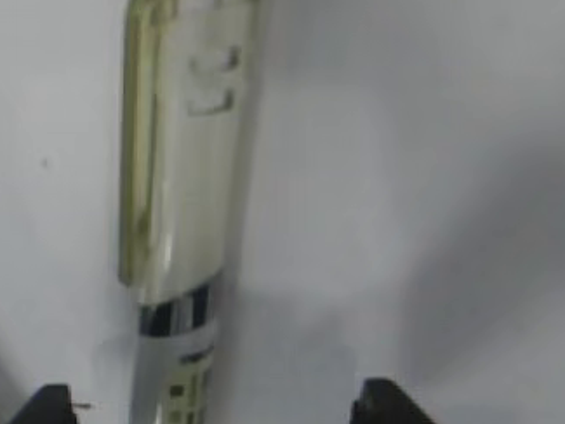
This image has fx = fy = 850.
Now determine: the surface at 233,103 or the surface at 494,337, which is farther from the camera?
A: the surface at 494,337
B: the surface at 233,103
A
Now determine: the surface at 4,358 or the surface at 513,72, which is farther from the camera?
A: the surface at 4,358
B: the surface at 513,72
A
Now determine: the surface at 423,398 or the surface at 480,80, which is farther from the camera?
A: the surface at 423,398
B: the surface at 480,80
A
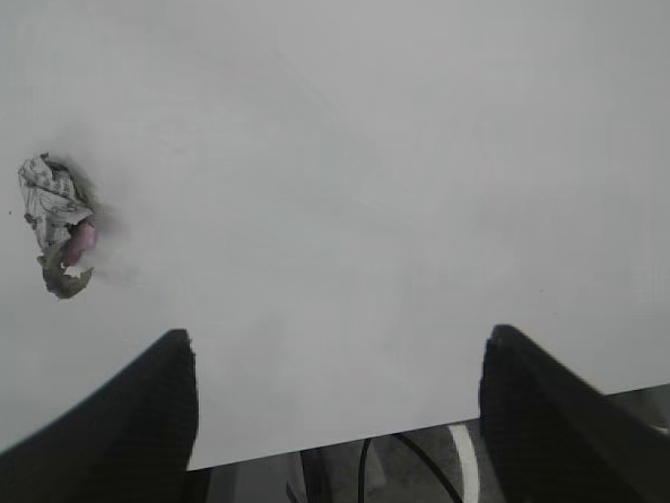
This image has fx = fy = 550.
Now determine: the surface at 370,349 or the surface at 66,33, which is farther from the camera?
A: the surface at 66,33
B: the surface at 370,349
B
